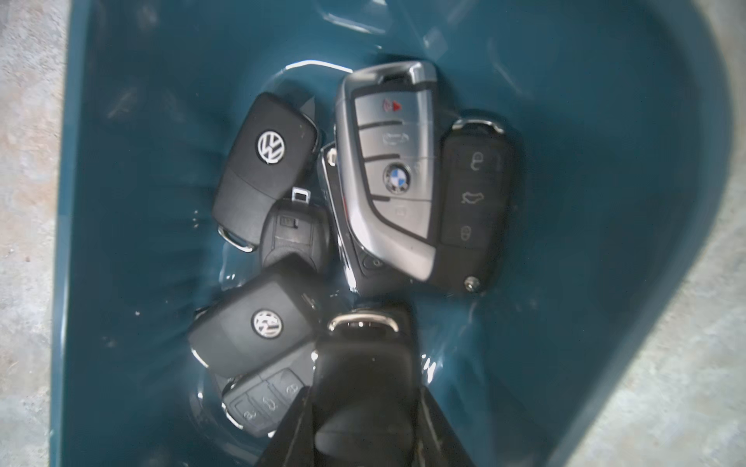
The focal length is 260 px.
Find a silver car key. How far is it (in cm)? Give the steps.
Position in the image: (384, 106)
Opposite edges: (340, 173), (438, 170)
Size in pixels = √((438 - 340)² + (173 - 170)²) = 98 px
True size ≈ 3.8 cm
Depth = focal length × true size / size in pixels = 260 × 3.8 / 98 = 10.1 cm
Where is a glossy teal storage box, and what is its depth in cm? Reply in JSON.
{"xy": [602, 78], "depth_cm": 6.8}
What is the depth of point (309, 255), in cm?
12.0
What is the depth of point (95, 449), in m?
0.116
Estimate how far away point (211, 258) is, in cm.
14.4
